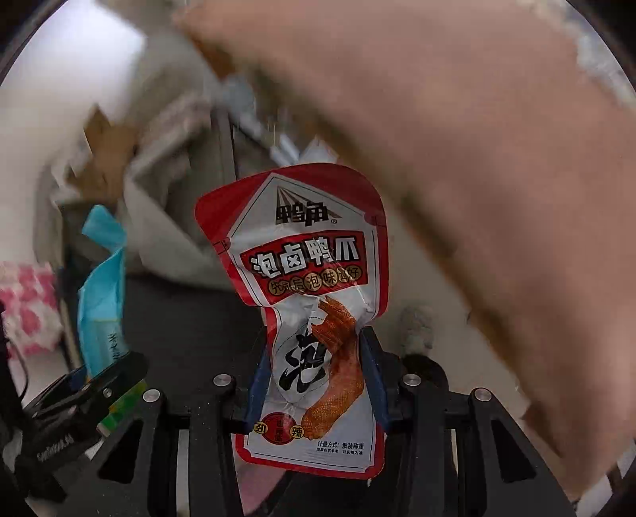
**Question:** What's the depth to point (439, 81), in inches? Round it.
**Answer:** 4 in

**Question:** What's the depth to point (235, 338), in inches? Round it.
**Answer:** 28 in

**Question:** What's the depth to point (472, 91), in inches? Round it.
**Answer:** 4 in

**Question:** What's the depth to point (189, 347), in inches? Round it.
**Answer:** 22 in

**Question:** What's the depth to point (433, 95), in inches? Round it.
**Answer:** 4 in

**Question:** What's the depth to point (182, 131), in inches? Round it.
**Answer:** 16 in

